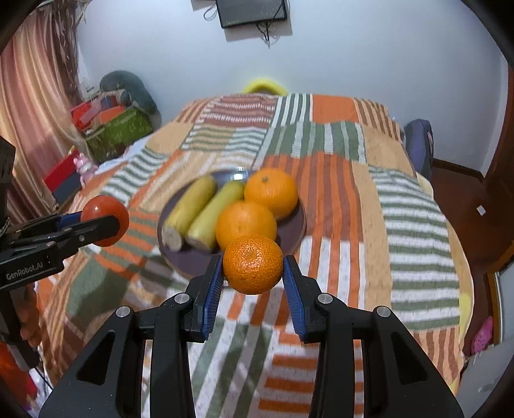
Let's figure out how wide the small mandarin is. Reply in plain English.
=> That'd be about 3.4 cm.
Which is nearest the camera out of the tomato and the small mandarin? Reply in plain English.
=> Closer: the small mandarin
